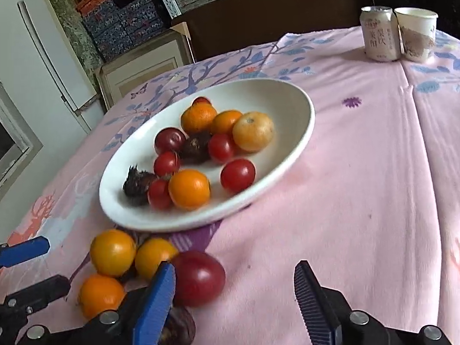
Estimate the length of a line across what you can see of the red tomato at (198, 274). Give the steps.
Real size ≈ 3.7 cm
Opposite edges: (197, 250), (201, 306)
Size in the image = sqrt((201 - 197)^2 + (306 - 250)^2) = 56 px
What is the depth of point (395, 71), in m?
0.305
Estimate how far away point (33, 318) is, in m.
0.223
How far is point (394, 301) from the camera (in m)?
0.131
